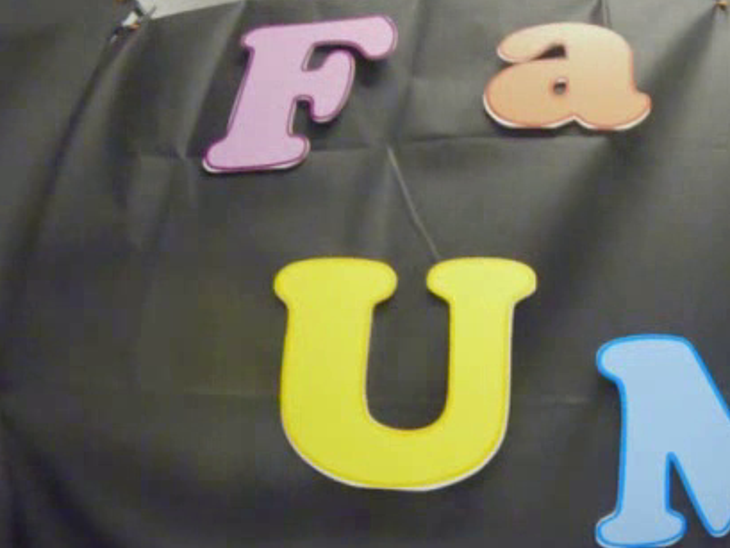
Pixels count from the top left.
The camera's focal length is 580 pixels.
From where this photo was taken, how far away is the surface at (393, 322)?
Options: 363 mm | 1504 mm | 739 mm | 179 mm
739 mm
From the camera's viewpoint, is the surface at (322, 125) closer in than the surface at (577, 332)?
Options: Yes | No
No
Quick one: the surface at (418, 463) or the surface at (389, 245), which is farther out from the camera?
Options: the surface at (389, 245) | the surface at (418, 463)
the surface at (389, 245)
Let me know whether the surface at (389, 174) is farther from the camera than 500 mm.
Options: Yes | No
Yes
Tell me how far into the scene the surface at (156, 129) sits, measured from the camera.
Options: 1809 mm | 3453 mm | 948 mm | 6590 mm
948 mm
